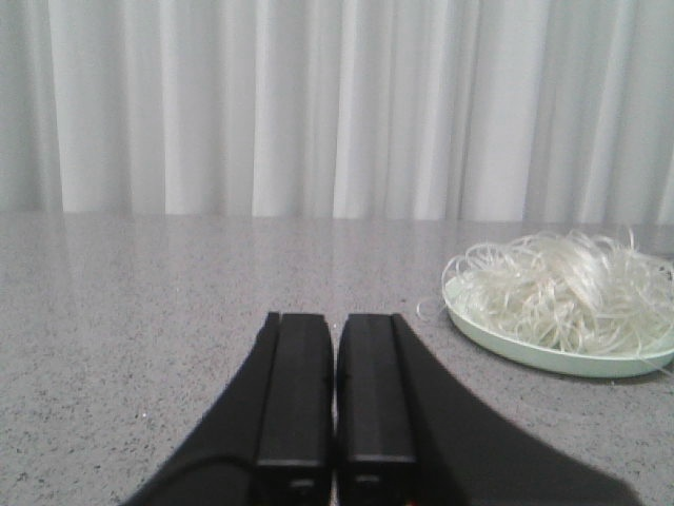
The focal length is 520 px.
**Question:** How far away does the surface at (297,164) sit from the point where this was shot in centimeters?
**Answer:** 80.7

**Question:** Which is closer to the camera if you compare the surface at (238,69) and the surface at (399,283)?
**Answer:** surface at (399,283)

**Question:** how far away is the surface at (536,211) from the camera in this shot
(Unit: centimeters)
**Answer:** 84.2

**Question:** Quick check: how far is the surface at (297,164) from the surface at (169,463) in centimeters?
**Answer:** 75.1

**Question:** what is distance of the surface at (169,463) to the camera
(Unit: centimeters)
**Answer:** 6.8

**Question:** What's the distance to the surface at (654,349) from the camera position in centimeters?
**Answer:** 34.3

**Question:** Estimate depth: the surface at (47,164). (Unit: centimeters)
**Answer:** 80.1

